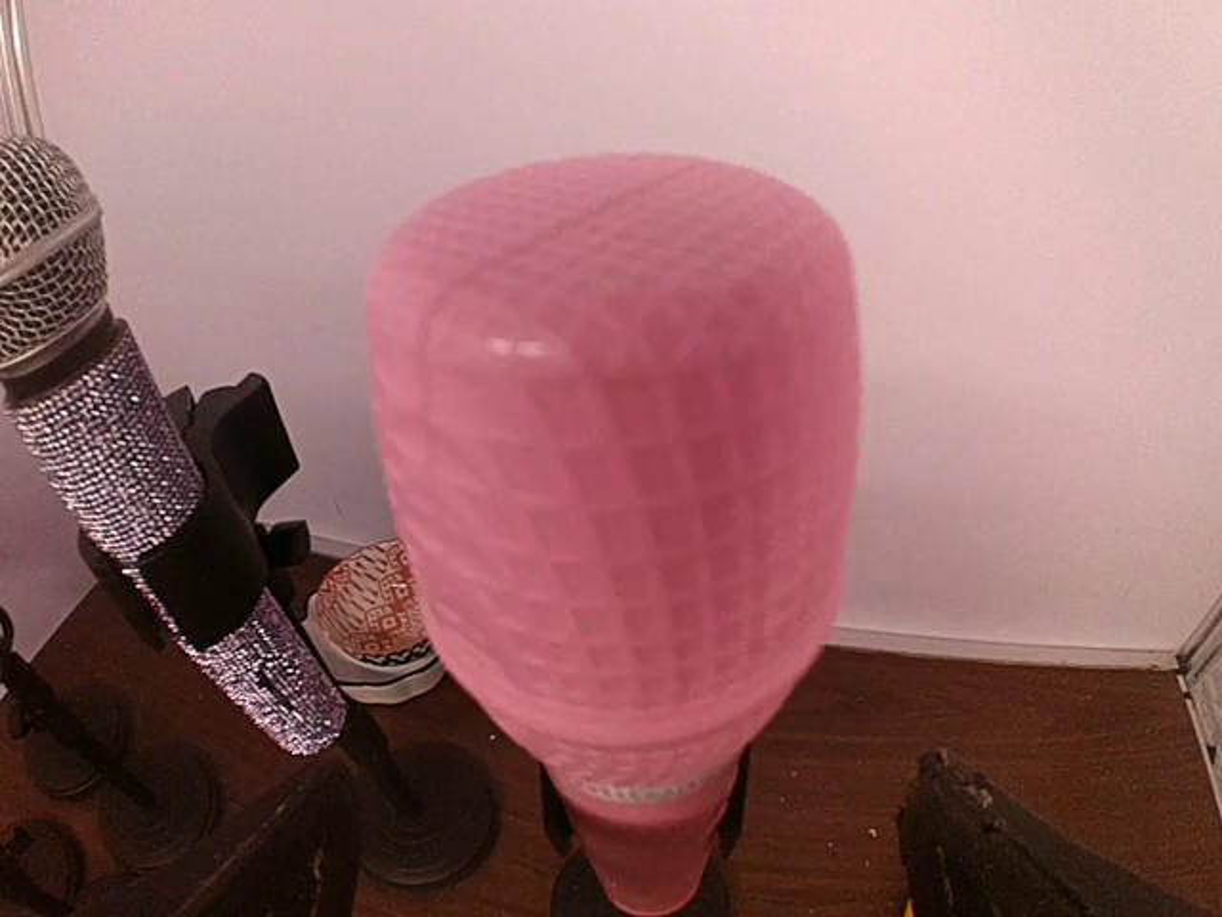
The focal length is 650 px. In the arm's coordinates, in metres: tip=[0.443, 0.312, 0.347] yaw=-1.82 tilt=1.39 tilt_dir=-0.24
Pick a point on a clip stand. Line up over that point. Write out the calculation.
Clip stand: pixel (575, 883)
Going straight down, the gripper lands at: (632, 822)
Gap right in the image ~ -0.040 m
Gap up in the image ~ 0.089 m (measured in the arm's xy plane; from this camera angle, the point appears below the landing spot)
Image right, in the arm's axes = (cos(yaw), sin(yaw)) = (cos(-1.82), sin(-1.82)) = (-0.247, -0.969)
Image up, in the arm's axes = (-sin(yaw), cos(yaw)) = (0.969, -0.247)
Move = gap right * image right + gap up * image up = -0.040 * (-0.247, -0.969) + 0.089 * (0.969, -0.247) = (0.096, 0.017) m
New position = tip + move = (0.443, 0.312) + (0.096, 0.017) = (0.539, 0.329) m
Length of the move = sqrt(0.096**2 + 0.017**2) = 0.097 m
Lined up before moving (within 0.02 m)? 0.097 >= 0.02, so no
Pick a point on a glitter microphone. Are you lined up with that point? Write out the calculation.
Glitter microphone: pixel (83, 400)
Going straight down, the gripper lands at: (632, 822)
Gap right in the image ~ -0.127 m
Gap up in the image ~ 0.057 m
Image right, in the arm's axes = (cos(yaw), sin(yaw)) = (cos(-1.82), sin(-1.82)) = (-0.247, -0.969)
Image up, in the arm's axes = (-sin(yaw), cos(yaw)) = (0.969, -0.247)
Move = gap right * image right + gap up * image up = -0.127 * (-0.247, -0.969) + 0.057 * (0.969, -0.247) = (0.087, 0.109) m
New position = tip + move = (0.443, 0.312) + (0.087, 0.109) = (0.530, 0.421) m
Length of the move = sqrt(0.087**2 + 0.109**2) = 0.139 m
Lined up (within 0.02 m)? 0.139 >= 0.02, so no
